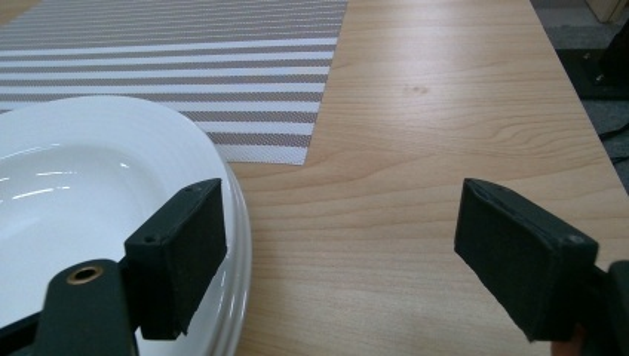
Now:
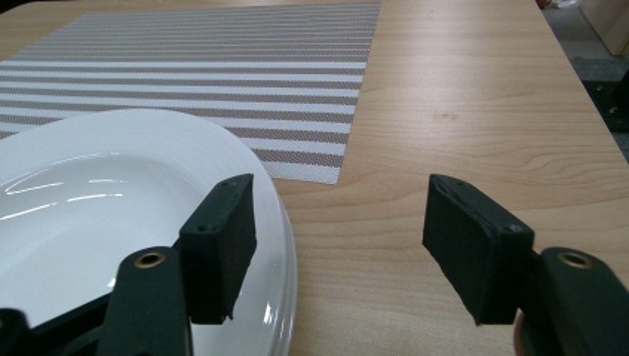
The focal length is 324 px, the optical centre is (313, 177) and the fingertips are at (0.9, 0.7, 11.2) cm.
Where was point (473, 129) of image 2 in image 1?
[444, 102]
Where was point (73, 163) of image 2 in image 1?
[19, 158]
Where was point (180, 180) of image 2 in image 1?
[134, 168]
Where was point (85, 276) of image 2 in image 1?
[26, 278]
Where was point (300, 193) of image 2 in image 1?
[266, 175]
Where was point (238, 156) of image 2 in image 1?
[194, 143]
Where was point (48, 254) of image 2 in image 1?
out of view
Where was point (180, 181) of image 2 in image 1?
[134, 170]
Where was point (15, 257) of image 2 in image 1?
out of view
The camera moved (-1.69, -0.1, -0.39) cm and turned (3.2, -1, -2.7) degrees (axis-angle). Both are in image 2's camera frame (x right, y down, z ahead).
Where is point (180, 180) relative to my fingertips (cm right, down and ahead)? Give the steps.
Same point in image 1: (134, 168)
Lens distortion: small
Without the rotation = (134, 168) rotated by (-3.2, 1, 2.7) degrees = (142, 178)
Shift in x = 142 - 180 = -38 px
Pixels from centre = 142 - 313 = -171 px
Depth = (focal length * move right - pixels from centre * move ahead) / shift = (324 * (-1.69) - (-171) * (-0.39)) / (-38) = (-547.56 - 66.69) / (-38) = -614.25 / (-38) = 16.2 cm
Right of the camera = (x - centre x) * depth / focal length = (180 - 313) * 16.2 / 324 = -6.6 cm
Down from the camera = (y - centre y) * depth / focal length = (180 - 177) * 16.2 / 324 = 0.1 cm
Offset = (right, down, depth) - fingertips = (-6.6, 0.1, 16.2) - (0.9, 0.7, 11.2) = (-7.5, -0.6, 5.0) cm
Would closing now pinch that exact spot? no
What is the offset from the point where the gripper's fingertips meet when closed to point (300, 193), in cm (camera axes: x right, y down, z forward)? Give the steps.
Same point in image 1: (266, 175)
Lens distortion: small
Without the rotation = (266, 175) rotated by (-3.2, 1, 2.7) degrees = (271, 191)
Shift in x = 271 - 300 = -29 px
Pixels from centre = 271 - 313 = -42 px
Depth = (focal length * move right - pixels from centre * move ahead) / shift = (324 * (-1.69) - (-42) * (-0.39)) / (-29) = (-547.56 - 16.38) / (-29) = -563.94 / (-29) = 19.4 cm
Right of the camera = (x - centre x) * depth / focal length = (300 - 313) * 19.4 / 324 = -0.8 cm
Down from the camera = (y - centre y) * depth / focal length = (193 - 177) * 19.4 / 324 = 1.0 cm
Offset = (right, down, depth) - fingertips = (-0.8, 1.0, 19.4) - (0.9, 0.7, 11.2) = (-1.7, 0.3, 8.2) cm
Would closing now pinch that exact spot? no
